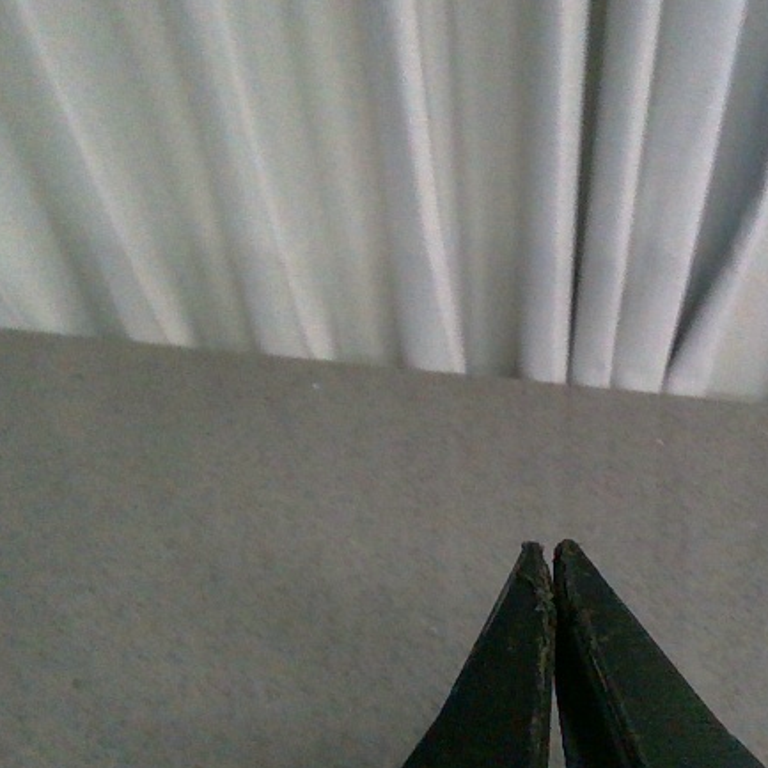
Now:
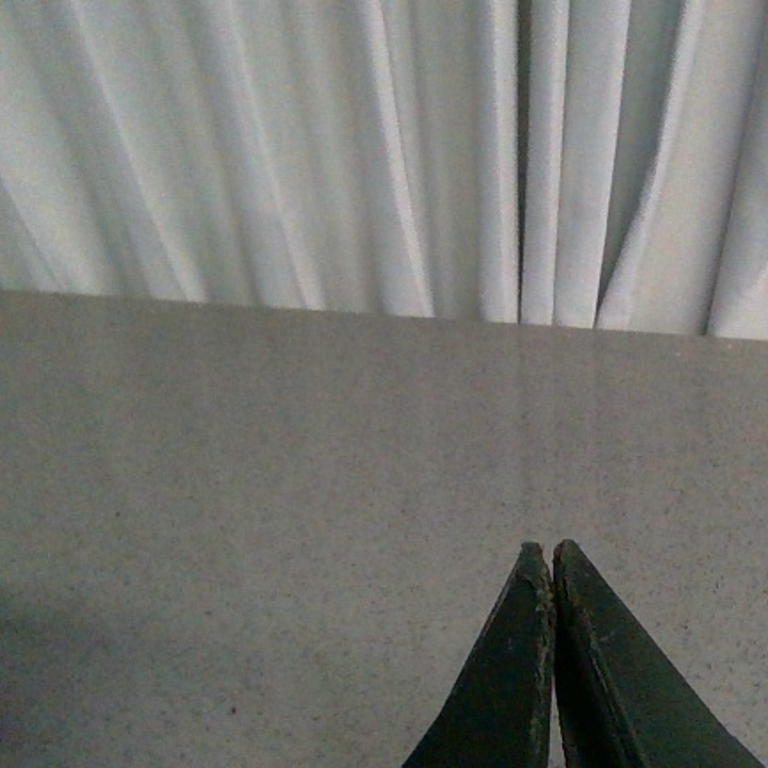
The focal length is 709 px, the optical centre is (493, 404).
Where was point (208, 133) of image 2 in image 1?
[192, 151]
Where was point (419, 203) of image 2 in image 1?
[451, 240]
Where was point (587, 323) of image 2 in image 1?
[653, 387]
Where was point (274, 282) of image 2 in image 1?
[273, 328]
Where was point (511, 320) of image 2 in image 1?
[559, 380]
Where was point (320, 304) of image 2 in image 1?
[328, 354]
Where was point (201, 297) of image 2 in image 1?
[187, 341]
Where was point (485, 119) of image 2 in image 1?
[540, 145]
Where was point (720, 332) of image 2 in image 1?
out of view
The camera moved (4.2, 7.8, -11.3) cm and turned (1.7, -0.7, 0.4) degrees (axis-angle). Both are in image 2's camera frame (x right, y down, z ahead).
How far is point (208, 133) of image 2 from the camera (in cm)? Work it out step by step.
Match in image 1: (192, 151)
Lens distortion: small
Corrected for the turn = (192, 151) rotated by (-1.7, 0.7, -0.4) degrees = (203, 178)
Shift in y = 178 - 133 = 45 px
Pixels from centre = 178 - 404 = -226 px
Depth = (focal length · move down - pixels from centre · move ahead) / shift = (709 · 7.8 - (-226) · (-11.3)) / 45 = (5530.2 - 2553.8) / 45 = 2976.4 / 45 = 66.1 cm
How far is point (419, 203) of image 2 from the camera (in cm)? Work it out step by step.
Match in image 1: (451, 240)
Lens distortion: small
Corrected for the turn = (451, 240) rotated by (-1.7, 0.7, -0.4) degrees = (459, 262)
Shift in y = 262 - 203 = 59 px
Pixels from centre = 262 - 404 = -142 px
Depth = (focal length · move down - pixels from centre · move ahead) / shift = (709 · 7.8 - (-142) · (-11.3)) / 59 = (5530.2 - 1604.6) / 59 = 3925.6 / 59 = 66.5 cm
